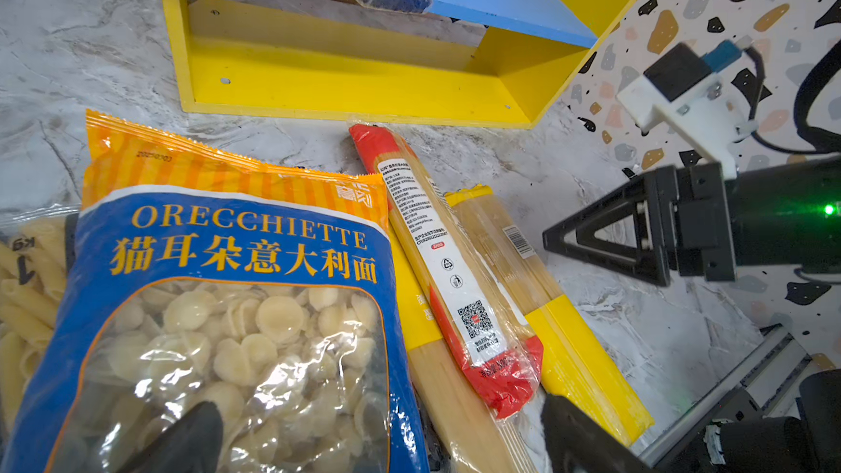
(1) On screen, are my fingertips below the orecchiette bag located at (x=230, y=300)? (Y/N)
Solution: Y.
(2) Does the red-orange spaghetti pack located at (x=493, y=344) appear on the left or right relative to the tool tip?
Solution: Should be right.
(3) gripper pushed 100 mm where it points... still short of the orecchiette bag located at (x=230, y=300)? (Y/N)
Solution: N
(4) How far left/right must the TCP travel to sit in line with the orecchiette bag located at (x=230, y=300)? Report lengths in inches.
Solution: Roughly 2.7 in to the left for the orecchiette bag located at (x=230, y=300).
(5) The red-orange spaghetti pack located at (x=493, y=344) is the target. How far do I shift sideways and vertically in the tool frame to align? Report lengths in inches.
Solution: The alignment correction needed for the red-orange spaghetti pack located at (x=493, y=344) in gripper coordinates is 3.5 in to the right and 3.9 in down.
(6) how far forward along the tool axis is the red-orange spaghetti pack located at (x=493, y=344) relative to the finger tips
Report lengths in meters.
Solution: Close to 0.132 m.
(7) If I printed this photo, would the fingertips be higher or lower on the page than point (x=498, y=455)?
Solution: The fingertips are higher in the photo.
